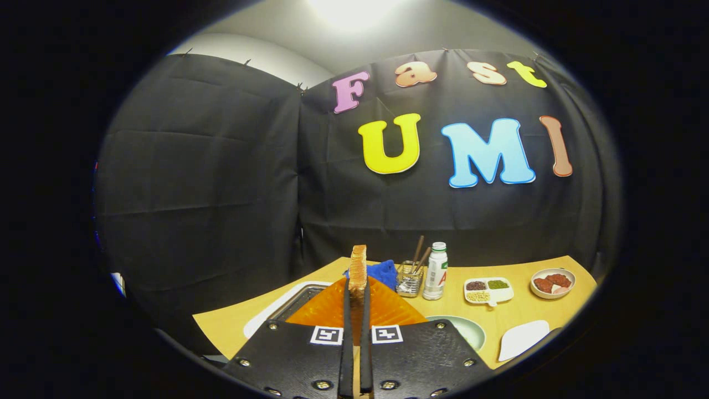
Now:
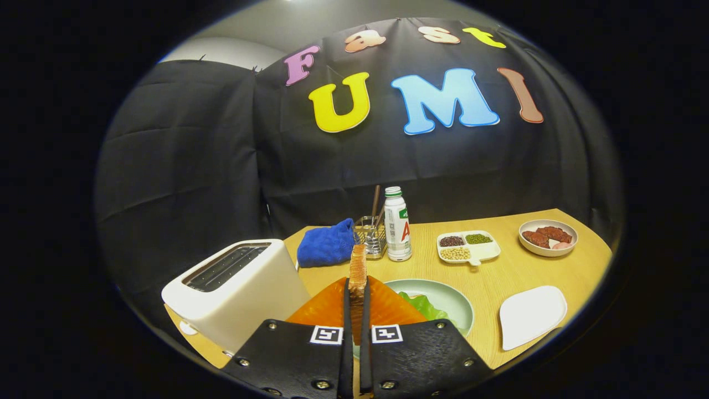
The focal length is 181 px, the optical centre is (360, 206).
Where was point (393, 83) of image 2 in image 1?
[443, 130]
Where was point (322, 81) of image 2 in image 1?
[371, 114]
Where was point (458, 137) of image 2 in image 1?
[496, 193]
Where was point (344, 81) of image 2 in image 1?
[396, 120]
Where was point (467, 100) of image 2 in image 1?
[510, 156]
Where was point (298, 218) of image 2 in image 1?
[334, 248]
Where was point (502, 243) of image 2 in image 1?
[516, 288]
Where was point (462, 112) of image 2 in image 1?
[503, 168]
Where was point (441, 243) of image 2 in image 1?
[467, 286]
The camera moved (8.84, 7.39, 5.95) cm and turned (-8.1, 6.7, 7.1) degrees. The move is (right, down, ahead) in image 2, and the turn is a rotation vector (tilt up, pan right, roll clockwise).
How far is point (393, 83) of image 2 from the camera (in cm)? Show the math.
Match in image 1: (443, 130)
Lens distortion: too large to triangulate
Depth ≈ 54.7 cm
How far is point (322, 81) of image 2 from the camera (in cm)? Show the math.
Match in image 1: (371, 114)
Lens distortion: too large to triangulate
Depth ≈ 67.8 cm
